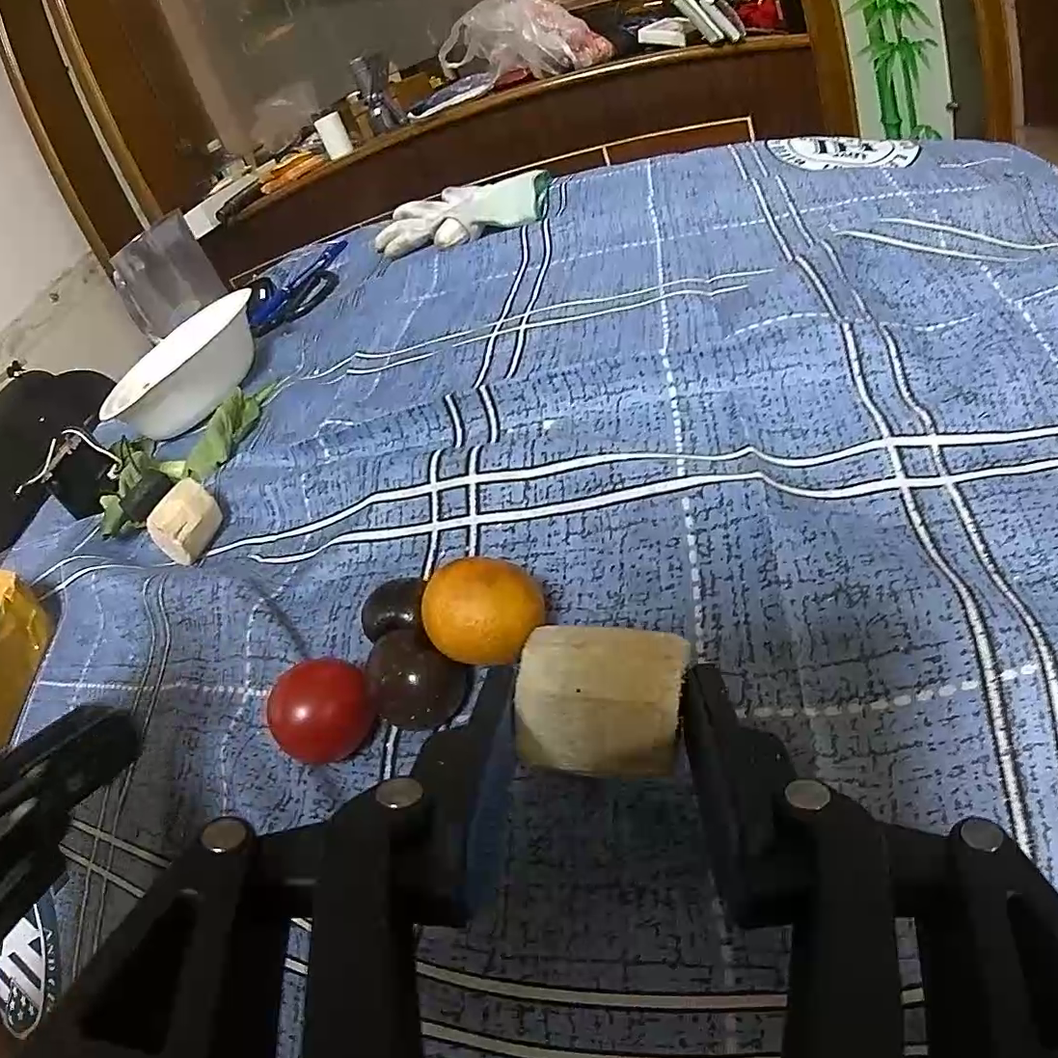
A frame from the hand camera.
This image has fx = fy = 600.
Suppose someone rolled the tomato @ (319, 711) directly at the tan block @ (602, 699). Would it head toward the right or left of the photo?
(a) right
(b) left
(a)
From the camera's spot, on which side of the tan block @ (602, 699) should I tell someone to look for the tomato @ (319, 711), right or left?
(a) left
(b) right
(a)
